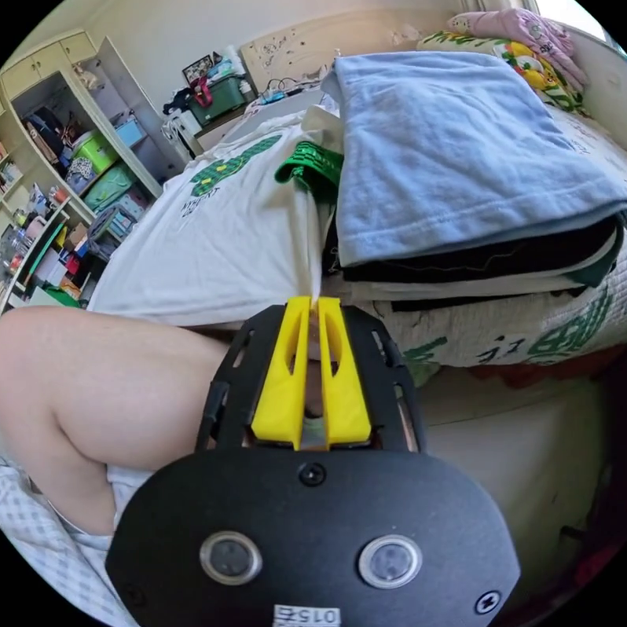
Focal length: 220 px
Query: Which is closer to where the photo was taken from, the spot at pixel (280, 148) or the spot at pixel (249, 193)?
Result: the spot at pixel (249, 193)
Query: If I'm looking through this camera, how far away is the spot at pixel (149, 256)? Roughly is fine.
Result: approx. 405 mm
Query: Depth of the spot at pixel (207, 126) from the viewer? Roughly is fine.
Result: approx. 1767 mm
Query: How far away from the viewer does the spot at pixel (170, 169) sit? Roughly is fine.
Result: approx. 2642 mm
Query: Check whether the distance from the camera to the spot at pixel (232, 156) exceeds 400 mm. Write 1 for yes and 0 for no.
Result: 1
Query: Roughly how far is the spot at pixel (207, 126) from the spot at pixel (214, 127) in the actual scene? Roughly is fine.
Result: approx. 236 mm
